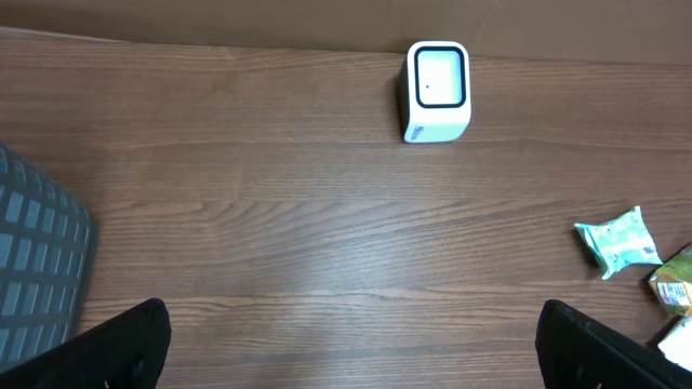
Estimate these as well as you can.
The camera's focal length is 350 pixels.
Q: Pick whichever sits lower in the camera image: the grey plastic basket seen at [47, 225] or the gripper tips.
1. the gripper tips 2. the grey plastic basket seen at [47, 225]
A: 1. the gripper tips
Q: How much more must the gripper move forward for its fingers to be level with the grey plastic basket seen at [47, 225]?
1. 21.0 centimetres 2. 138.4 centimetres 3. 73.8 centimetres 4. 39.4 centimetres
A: 1. 21.0 centimetres
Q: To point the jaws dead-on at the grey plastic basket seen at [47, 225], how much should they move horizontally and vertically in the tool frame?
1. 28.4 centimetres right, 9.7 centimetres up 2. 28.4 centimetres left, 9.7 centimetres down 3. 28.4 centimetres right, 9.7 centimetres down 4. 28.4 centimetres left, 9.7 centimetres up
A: 2. 28.4 centimetres left, 9.7 centimetres down
